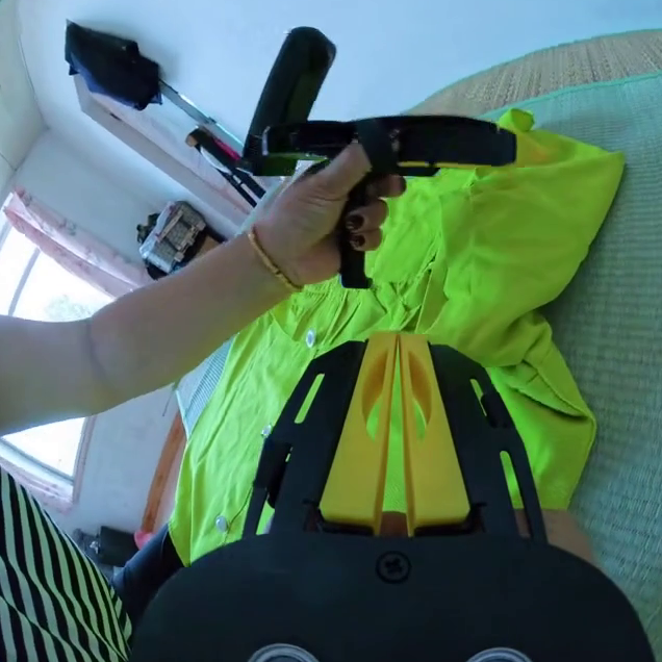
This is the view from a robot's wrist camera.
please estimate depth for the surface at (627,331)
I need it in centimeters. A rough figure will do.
13 centimeters
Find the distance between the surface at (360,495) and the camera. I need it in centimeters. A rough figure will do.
6 centimeters
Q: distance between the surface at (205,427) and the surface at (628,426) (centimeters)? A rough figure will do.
79 centimeters
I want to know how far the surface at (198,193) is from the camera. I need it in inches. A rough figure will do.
101 inches
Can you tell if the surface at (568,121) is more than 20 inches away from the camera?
no
